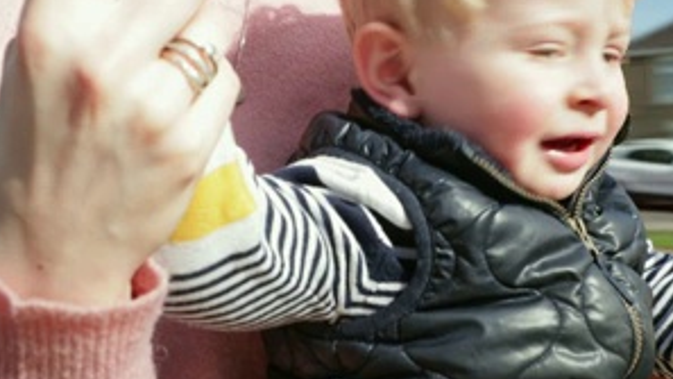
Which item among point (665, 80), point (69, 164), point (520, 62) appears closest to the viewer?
point (69, 164)

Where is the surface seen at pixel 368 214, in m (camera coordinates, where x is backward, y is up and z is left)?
(-1.16, -0.02, -0.03)

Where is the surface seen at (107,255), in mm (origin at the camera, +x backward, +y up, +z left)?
(-766, -37, 127)

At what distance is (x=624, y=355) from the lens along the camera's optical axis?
47.9 inches

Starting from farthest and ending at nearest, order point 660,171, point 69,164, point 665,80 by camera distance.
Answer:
point 665,80 → point 660,171 → point 69,164

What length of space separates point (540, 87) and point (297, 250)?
309 mm

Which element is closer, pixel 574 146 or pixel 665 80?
pixel 574 146

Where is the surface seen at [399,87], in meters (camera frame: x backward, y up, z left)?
(-1.30, 0.10, -0.06)

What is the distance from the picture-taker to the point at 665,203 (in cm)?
2722

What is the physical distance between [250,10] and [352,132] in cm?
30

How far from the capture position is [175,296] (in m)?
1.00

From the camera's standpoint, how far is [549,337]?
3.82 feet

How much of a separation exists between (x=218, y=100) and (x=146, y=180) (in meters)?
0.06

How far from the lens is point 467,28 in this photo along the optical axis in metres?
1.25

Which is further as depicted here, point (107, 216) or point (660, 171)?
point (660, 171)

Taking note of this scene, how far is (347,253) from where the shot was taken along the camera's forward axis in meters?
1.12

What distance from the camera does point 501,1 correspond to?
1240 millimetres

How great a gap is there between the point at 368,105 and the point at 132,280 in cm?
51

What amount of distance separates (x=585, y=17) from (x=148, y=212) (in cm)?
63

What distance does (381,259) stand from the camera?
1147 mm

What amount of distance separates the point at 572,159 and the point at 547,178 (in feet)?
0.11

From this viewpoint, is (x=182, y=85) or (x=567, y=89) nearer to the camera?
(x=182, y=85)

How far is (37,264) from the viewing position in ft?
2.54
